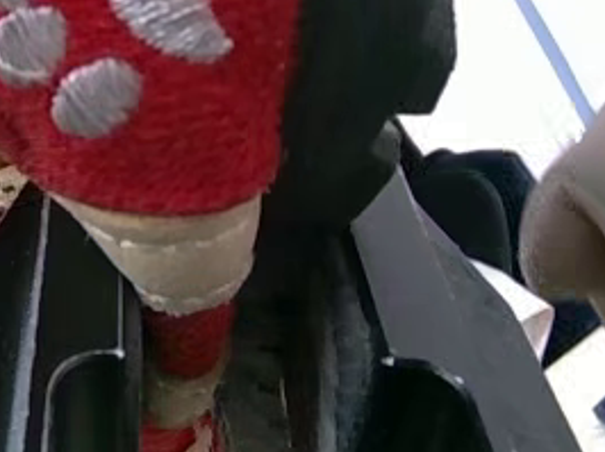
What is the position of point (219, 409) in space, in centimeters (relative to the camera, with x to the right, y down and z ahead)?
(-0.8, 1.8, 8.9)

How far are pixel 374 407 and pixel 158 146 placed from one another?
0.97 inches

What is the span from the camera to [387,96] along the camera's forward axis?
6.2 centimetres

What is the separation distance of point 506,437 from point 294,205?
0.021 meters

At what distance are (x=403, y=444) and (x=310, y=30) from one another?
30 millimetres

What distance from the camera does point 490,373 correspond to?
0.067 metres

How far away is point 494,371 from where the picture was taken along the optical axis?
6.7 cm

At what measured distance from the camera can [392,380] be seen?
0.214ft

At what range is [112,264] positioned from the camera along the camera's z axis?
0.218 feet

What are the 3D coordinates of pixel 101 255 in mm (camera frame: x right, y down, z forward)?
(-15, 2, 68)

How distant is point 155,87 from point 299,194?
0.017 meters

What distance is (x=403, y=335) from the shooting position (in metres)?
0.067

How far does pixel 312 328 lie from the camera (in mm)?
75

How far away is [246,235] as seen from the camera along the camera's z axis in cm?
6.1

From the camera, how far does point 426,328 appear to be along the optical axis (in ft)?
0.223

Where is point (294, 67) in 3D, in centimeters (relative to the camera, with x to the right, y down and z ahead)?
(-0.1, -1.0, 5.8)
